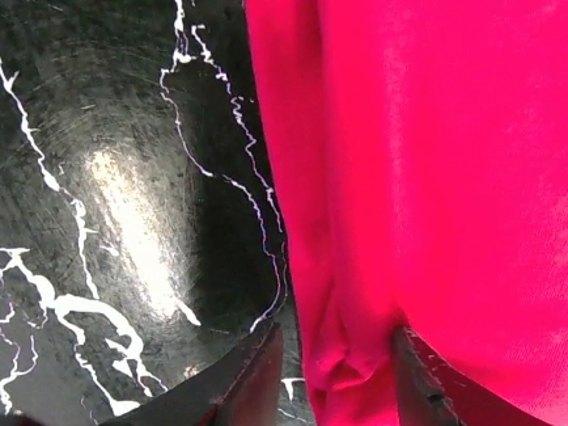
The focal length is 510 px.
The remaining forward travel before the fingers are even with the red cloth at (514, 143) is 32 millimeters.
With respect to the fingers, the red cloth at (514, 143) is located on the right.
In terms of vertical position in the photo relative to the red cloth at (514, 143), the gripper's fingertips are further down.
